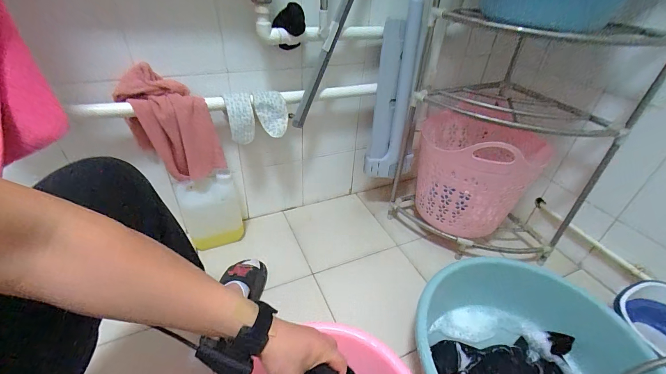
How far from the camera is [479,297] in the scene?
79.3 centimetres

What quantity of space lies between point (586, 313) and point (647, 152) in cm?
42.1

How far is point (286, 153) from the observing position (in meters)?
0.964

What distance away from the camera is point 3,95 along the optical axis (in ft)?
1.576

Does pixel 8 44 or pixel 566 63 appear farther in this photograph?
pixel 566 63

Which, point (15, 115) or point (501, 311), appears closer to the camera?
point (15, 115)

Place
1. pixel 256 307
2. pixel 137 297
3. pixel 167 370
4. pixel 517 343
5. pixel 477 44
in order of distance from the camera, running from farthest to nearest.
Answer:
pixel 477 44, pixel 517 343, pixel 167 370, pixel 256 307, pixel 137 297

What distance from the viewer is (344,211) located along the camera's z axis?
119.2cm

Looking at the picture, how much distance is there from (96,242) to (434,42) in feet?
3.016

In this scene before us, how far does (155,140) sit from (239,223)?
0.333m

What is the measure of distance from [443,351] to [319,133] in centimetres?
69.6

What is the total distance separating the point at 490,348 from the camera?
737mm

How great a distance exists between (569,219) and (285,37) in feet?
3.039

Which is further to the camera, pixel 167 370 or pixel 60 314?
pixel 167 370

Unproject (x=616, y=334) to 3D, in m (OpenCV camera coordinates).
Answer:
(0.618, 0.322, 0.671)

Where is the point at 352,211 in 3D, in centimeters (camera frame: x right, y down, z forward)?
(7.6, 9.6, 119.2)

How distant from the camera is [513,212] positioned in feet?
3.586

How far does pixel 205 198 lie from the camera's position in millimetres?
905

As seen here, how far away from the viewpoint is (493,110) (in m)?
0.768

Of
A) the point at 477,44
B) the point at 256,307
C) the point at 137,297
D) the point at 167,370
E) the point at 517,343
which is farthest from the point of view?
the point at 477,44

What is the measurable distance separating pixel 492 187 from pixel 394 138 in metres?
0.326

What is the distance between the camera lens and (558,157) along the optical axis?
0.924 metres

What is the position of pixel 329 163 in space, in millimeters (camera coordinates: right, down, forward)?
(-14, -87, 1106)
